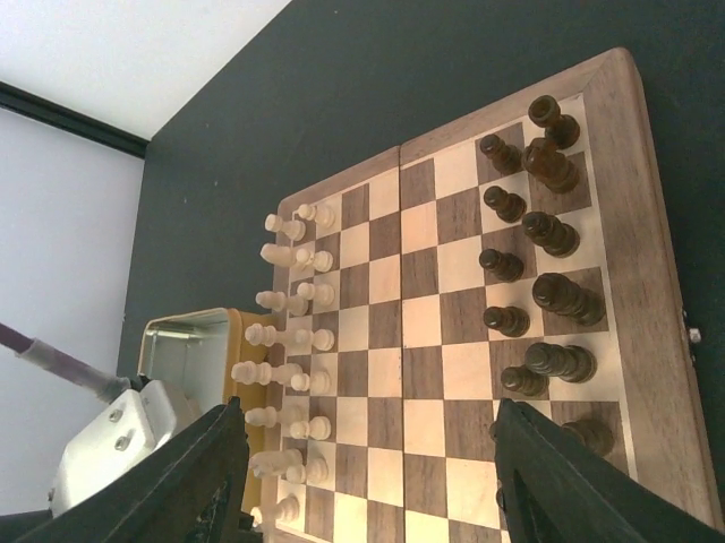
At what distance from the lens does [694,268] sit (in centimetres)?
20.1

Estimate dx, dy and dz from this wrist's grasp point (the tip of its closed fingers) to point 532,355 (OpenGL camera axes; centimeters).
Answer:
(6.6, 0.0, -7.9)

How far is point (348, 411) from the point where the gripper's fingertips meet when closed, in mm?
211

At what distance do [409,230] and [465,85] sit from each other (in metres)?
0.12

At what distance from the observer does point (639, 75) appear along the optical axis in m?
0.23

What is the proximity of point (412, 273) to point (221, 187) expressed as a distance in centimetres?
35.9

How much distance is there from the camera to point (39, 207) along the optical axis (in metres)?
0.72

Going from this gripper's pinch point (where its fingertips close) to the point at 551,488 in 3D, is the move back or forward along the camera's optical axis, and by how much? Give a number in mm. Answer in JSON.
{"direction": "back", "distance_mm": 29}

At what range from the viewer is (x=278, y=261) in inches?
13.62

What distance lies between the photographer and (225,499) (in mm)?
83

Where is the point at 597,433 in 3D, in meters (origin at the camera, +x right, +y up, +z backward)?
(0.100, -0.068, -0.184)

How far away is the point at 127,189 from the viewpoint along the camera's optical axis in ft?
2.71

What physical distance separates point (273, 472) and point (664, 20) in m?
0.35

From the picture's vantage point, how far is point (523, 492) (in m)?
0.08

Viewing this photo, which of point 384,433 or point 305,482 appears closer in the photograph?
point 384,433

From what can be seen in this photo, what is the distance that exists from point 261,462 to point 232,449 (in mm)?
235

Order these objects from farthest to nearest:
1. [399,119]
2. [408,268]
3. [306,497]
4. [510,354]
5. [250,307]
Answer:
[250,307] → [399,119] → [306,497] → [408,268] → [510,354]

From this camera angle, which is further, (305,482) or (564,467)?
(305,482)

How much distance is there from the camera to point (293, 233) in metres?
0.37

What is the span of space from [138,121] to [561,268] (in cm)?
81.7

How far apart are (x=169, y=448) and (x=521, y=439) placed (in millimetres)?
60

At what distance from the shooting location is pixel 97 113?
78.1cm

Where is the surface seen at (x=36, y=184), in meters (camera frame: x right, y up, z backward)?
(-0.528, 0.145, -0.721)

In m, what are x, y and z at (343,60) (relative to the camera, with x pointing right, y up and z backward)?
(-0.014, 0.205, -0.426)

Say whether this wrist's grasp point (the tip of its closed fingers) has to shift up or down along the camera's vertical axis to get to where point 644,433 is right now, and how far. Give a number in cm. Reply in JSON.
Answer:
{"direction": "down", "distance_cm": 3.4}

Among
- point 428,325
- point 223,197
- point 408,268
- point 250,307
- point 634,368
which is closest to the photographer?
point 634,368

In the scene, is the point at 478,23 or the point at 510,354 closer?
the point at 510,354
